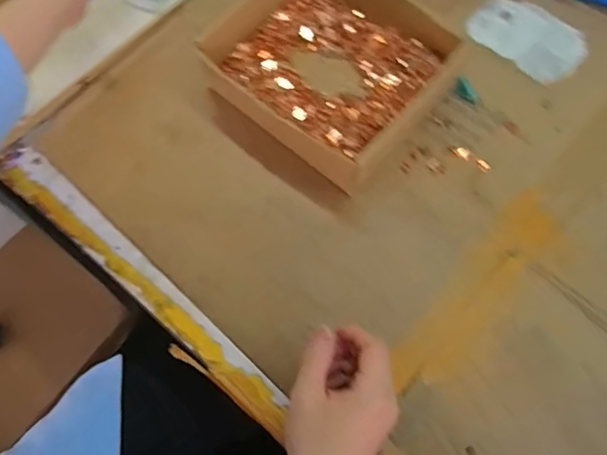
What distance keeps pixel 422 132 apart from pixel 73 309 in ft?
2.11

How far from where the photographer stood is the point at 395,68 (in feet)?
1.78

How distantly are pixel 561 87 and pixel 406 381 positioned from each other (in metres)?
0.34

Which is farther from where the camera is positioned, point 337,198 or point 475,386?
point 337,198

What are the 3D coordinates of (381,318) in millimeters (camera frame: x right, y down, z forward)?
(68, 80, 479)

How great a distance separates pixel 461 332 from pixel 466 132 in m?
0.20

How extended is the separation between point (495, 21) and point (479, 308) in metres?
0.32

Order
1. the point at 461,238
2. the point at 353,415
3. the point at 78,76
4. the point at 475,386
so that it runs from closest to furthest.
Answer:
the point at 353,415 < the point at 475,386 < the point at 461,238 < the point at 78,76

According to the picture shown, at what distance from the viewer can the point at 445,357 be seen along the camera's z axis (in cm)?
46.7

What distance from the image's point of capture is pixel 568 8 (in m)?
0.59

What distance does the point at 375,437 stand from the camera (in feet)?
1.35

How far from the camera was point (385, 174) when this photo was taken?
1.708 feet

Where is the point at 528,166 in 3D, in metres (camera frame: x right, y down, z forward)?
(0.213, -0.059, 0.521)

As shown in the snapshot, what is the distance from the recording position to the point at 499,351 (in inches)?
18.25

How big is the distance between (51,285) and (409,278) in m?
0.64

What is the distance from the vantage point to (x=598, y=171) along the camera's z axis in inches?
20.26

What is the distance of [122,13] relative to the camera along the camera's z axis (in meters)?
0.58

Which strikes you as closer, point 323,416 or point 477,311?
point 323,416

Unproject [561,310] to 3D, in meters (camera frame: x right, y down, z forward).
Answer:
(0.215, 0.069, 0.469)

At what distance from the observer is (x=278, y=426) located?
0.45m

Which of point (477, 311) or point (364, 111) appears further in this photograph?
point (364, 111)

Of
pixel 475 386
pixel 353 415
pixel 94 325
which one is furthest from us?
pixel 94 325

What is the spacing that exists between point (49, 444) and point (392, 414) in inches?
13.12
